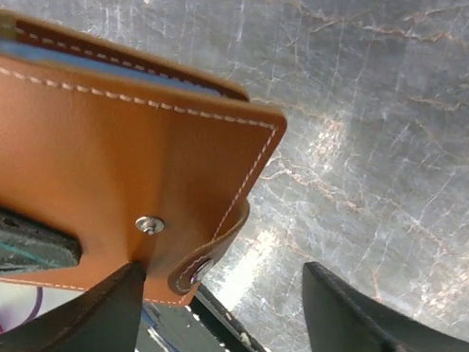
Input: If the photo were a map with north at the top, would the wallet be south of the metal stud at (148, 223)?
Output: no
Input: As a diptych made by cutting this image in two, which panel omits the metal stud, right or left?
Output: right
